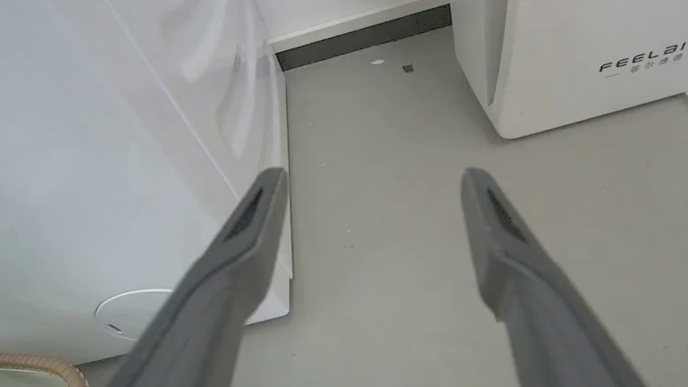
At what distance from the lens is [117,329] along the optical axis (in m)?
0.456

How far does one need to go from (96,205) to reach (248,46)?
0.364 metres

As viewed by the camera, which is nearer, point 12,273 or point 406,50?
point 12,273

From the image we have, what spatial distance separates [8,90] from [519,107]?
1.623 feet

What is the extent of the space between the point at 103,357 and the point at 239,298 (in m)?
0.509

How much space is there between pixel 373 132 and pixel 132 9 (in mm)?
429

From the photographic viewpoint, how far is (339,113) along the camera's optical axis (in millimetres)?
732

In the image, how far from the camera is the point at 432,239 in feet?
1.739

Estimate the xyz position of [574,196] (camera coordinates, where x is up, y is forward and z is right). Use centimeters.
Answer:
(-0.3, 51.3, 27.5)

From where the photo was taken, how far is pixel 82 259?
36.6cm

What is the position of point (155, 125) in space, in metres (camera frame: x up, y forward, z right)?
(0.045, 0.293, -0.125)

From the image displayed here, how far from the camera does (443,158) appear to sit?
1.985 ft

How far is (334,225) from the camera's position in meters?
0.584

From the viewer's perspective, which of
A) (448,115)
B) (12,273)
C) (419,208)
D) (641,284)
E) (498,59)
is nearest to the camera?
(12,273)

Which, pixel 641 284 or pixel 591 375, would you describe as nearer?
pixel 591 375

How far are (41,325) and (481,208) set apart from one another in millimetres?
477

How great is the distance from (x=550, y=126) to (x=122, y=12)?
1.650 feet

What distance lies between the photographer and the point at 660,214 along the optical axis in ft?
1.534

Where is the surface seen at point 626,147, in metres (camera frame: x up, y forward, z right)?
(0.058, 0.532, 0.356)

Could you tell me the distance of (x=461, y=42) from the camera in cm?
60.5

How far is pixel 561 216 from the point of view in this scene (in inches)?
19.77

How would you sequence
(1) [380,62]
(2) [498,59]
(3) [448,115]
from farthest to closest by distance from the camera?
(1) [380,62] > (3) [448,115] > (2) [498,59]

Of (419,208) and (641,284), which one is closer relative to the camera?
(641,284)
